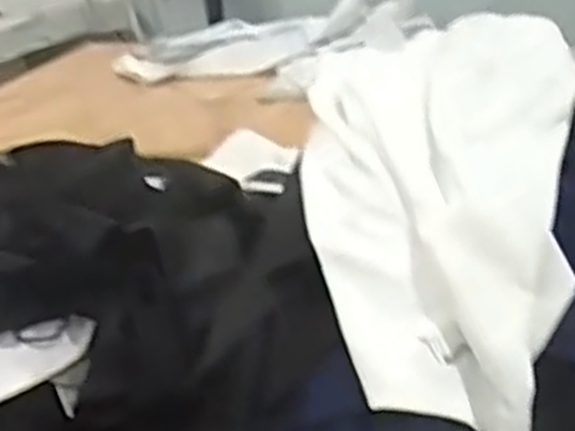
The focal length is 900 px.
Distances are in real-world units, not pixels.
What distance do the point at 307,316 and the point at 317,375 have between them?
57 millimetres

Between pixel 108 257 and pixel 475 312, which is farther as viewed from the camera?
pixel 108 257

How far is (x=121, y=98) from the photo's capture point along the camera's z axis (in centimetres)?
231.9

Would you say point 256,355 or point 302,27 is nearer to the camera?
point 256,355

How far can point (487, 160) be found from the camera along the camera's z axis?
2.458 feet

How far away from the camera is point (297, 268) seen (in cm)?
77.9

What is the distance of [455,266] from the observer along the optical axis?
0.696 m

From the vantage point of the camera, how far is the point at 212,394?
79.6cm

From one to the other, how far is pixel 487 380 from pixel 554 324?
8.6 centimetres

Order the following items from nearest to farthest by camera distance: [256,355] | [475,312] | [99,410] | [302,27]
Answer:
[475,312] < [256,355] < [99,410] < [302,27]

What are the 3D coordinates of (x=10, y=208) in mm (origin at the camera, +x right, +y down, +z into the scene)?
(-289, -5, 1009)

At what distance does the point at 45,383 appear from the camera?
36.95 inches

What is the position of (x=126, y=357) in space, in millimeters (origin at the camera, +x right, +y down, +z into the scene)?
(-151, 134, 870)

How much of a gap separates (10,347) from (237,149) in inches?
32.70

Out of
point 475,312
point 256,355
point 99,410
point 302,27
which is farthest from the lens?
point 302,27

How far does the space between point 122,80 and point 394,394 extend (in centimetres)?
187.3

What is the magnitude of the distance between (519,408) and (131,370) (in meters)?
0.381

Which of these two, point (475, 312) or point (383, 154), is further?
point (383, 154)

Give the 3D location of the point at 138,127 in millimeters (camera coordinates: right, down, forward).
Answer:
(-330, -196, 2132)

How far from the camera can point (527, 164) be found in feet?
2.448

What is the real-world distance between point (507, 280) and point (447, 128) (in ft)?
0.480

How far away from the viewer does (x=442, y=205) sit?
2.390ft

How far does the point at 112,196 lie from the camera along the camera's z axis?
1061 millimetres
